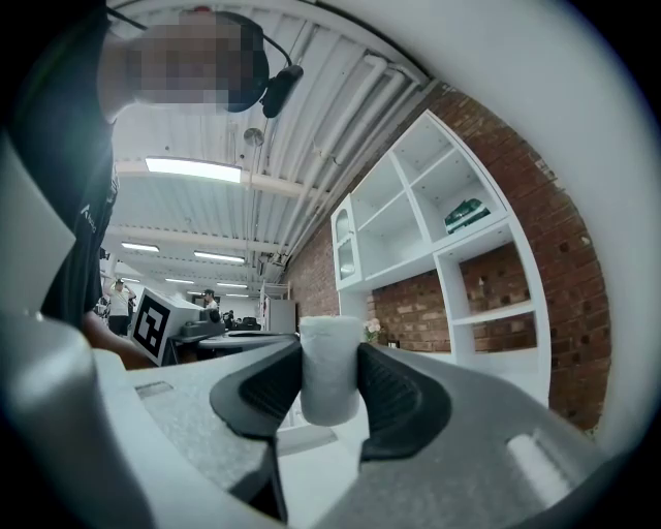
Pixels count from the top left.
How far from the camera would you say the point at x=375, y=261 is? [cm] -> 96.2
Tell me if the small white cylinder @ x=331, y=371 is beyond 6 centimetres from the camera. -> Yes
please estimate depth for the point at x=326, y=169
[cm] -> 167.1
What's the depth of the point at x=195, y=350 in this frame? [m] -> 0.126
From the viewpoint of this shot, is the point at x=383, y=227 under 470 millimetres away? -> No
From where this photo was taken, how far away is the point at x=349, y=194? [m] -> 1.103
